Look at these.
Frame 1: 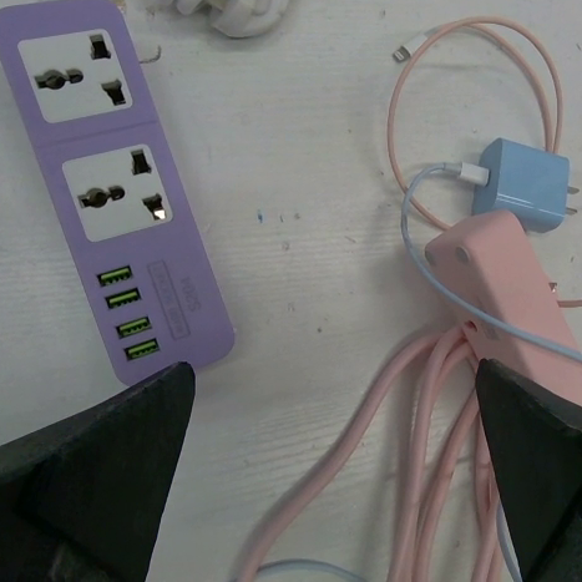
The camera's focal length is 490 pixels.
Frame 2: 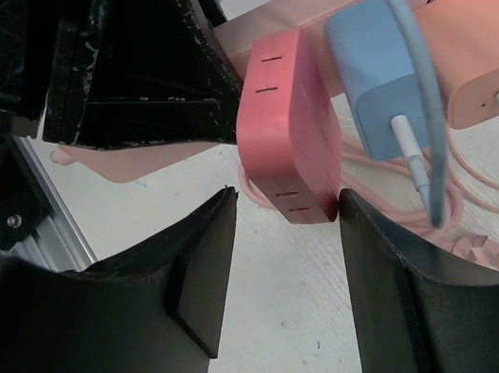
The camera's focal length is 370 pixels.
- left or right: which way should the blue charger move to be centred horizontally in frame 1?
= left
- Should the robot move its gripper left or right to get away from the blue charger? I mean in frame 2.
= left
